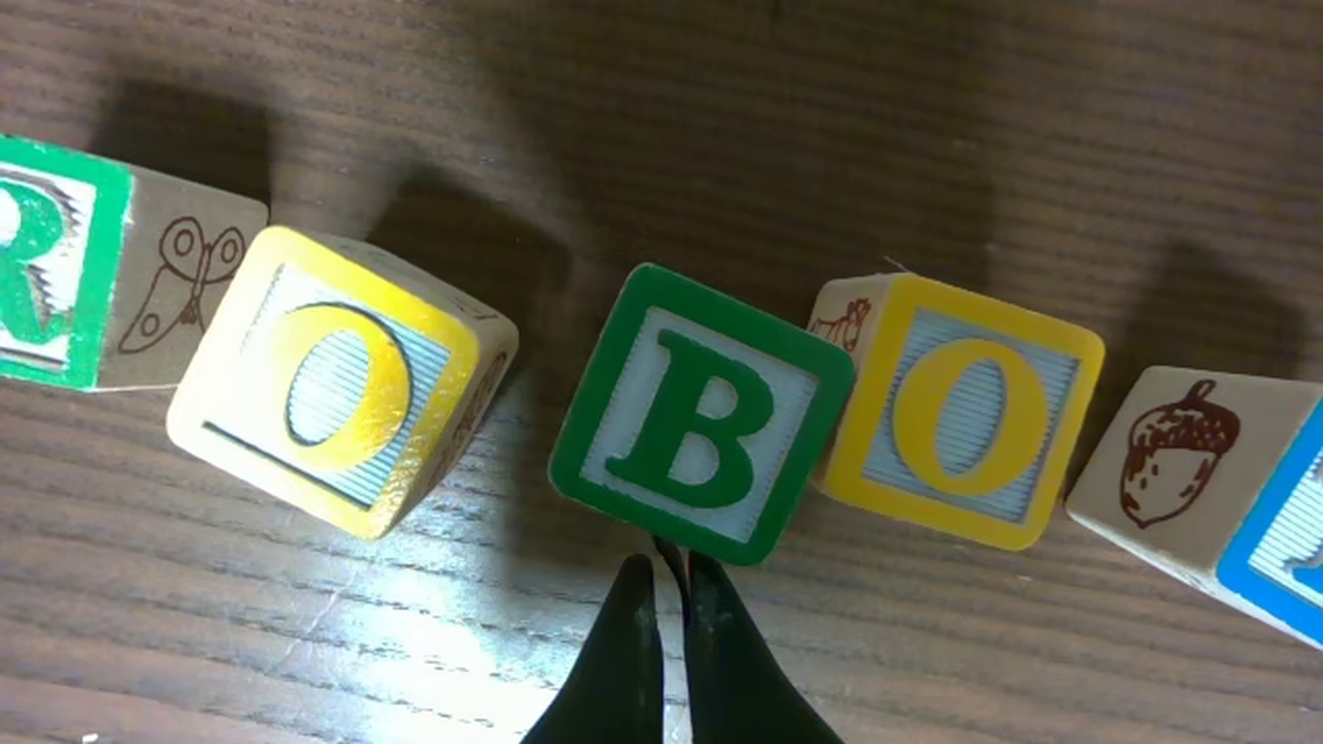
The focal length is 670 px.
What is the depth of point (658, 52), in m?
0.107
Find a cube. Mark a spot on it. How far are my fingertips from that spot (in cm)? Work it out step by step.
Where the fingertips would meet: pixel (653, 615), depth: about 9.5 cm
Cube: pixel (954, 445), depth: about 8.3 cm
Forward = object depth - fingertip depth = 8.3 - 9.5 = -1.2 cm
Right of the fingertips: about 3.7 cm
Down from the fingertips: about -2.5 cm
Distance = sqrt(forward^2 + right^2 + down^2) = sqrt((-1.2)^2 + 3.7^2 + (-2.5)^2) = 4.6 cm
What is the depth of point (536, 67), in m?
0.107
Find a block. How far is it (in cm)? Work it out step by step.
Position in the image: (714, 389)
Opposite edges: (587, 370), (811, 468)
Size in the image = sqrt((811 - 587)^2 + (468 - 370)^2) = 244 px
Actual size: about 2.9 cm
Depth = focal length * actual size / size in the image = 670 * 2.9 / 244 = 8.0 cm
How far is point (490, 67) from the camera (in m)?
0.106
